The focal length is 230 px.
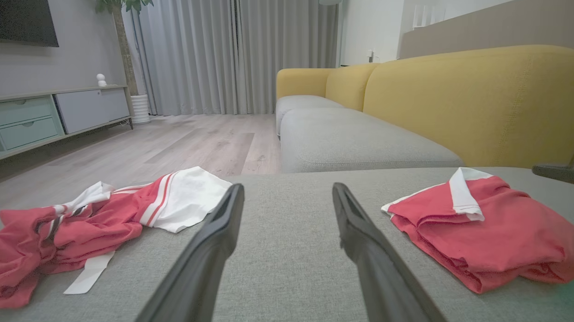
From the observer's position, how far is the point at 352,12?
2733mm

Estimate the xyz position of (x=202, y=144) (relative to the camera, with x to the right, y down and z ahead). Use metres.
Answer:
(-0.769, -0.152, 2.054)

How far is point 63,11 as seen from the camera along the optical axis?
2.090 metres

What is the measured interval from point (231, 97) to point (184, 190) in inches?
139.66

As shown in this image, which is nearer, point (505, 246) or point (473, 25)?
point (505, 246)

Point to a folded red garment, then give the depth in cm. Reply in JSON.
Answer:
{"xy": [490, 232], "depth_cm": 22.7}

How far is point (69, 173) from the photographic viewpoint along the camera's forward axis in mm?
1442

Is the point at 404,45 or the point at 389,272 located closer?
the point at 389,272

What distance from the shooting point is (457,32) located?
119.9 centimetres

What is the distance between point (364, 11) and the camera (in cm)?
239.8

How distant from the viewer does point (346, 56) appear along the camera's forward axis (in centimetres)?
302.2

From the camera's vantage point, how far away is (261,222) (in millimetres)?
305

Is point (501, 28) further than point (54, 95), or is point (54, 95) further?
point (54, 95)

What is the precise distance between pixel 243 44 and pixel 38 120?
8.649 feet

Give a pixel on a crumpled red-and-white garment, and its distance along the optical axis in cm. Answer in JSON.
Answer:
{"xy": [84, 227], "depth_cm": 23.9}

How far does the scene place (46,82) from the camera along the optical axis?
1.923 metres

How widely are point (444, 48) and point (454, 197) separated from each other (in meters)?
1.417

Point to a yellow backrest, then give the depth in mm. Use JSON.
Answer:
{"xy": [454, 98], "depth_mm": 818}

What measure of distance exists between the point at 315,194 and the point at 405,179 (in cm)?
19.1

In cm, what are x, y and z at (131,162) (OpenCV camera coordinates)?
(-113.4, 0.8, 162.4)
